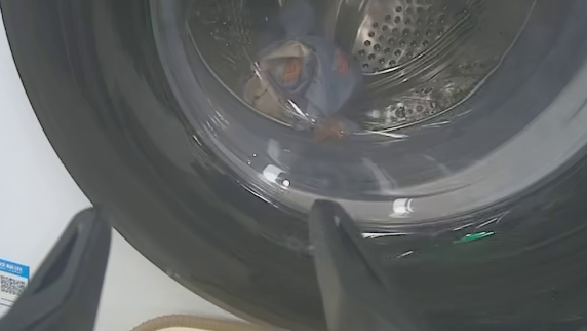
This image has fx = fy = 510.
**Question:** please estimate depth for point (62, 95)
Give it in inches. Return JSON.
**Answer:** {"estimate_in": 13.0}

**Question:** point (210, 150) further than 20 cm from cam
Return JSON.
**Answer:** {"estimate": true}

